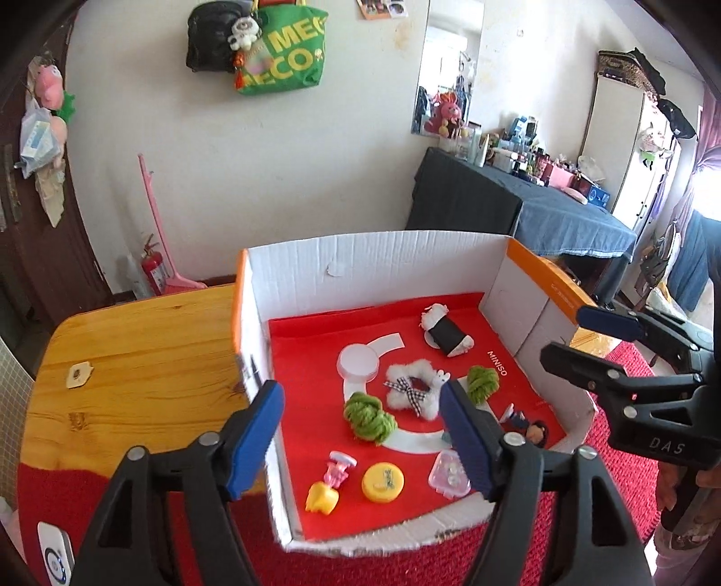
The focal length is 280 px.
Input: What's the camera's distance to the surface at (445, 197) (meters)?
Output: 1.044m
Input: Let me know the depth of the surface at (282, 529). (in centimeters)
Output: 11.9cm
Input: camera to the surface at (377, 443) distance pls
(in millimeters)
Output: 197mm
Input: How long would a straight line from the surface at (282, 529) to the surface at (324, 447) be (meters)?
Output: 0.084m
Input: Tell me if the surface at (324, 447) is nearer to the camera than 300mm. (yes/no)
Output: yes
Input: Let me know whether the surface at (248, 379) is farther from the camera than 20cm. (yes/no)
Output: no
